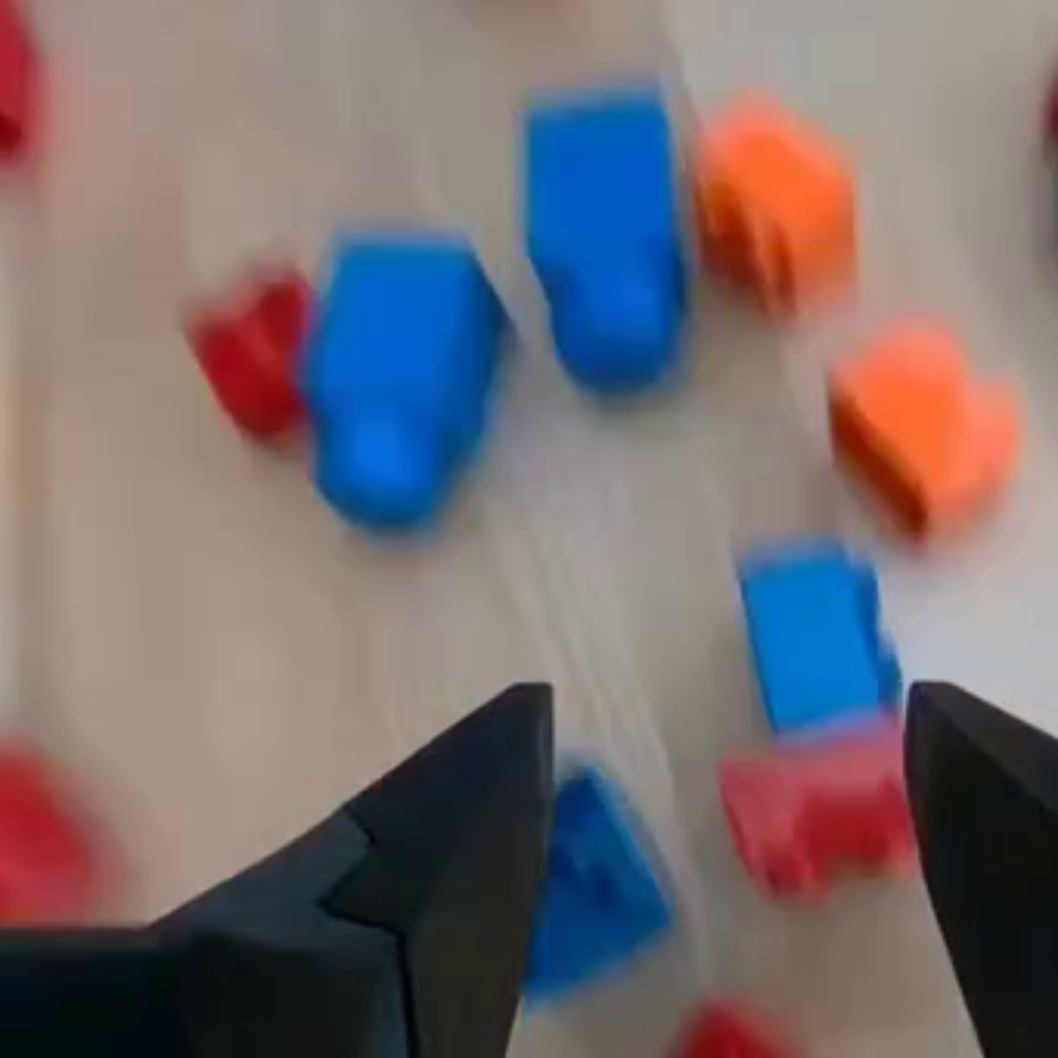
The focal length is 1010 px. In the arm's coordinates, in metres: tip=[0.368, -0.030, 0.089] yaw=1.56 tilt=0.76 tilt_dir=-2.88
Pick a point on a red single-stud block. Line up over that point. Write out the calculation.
Red single-stud block: pixel (820, 817)
Spot straight below the gripper: (792, 794)
Offset right in the picture ≈ 0.004 m
Offset up in the picture ≈ -0.004 m
Picture right, in the arm's axes = (cos(yaw), sin(yaw)) = (cos(1.56), sin(1.56)) = (0.011, 1.000)
Picture up, in the arm's axes = (-sin(yaw), cos(yaw)) = (-1.000, 0.011)
Move = offset right × picture right + offset up × picture up = 0.004 × (0.011, 1.000) + (-0.004) × (-1.000, 0.011) = (0.004, 0.004) m
Target = tip + move = (0.368, -0.030) + (0.004, 0.004) = (0.372, -0.026) m
Distance to move = √(0.004² + 0.004²) = 0.006 m
Lined up already (within 0.02 m)? 0.006 < 0.02, so yes
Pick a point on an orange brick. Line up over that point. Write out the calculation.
Orange brick: pixel (923, 423)
Spot straight below the gripper: (792, 794)
Offset right in the picture ≈ 0.026 m
Offset up in the picture ≈ 0.064 m
Picture right, in the arm's axes = (cos(yaw), sin(yaw)) = (cos(1.56), sin(1.56)) = (0.011, 1.000)
Picture up, in the arm's axes = (-sin(yaw), cos(yaw)) = (-1.000, 0.011)
Move = offset right × picture right + offset up × picture up = 0.026 × (0.011, 1.000) + 0.064 × (-1.000, 0.011) = (-0.064, 0.027) m
Target = tip + move = (0.368, -0.030) + (-0.064, 0.027) = (0.304, -0.003) m
Distance to move = √((-0.064)² + 0.027²) = 0.069 m
Lined up already (within 0.02 m)? 0.069 ≥ 0.02, so no
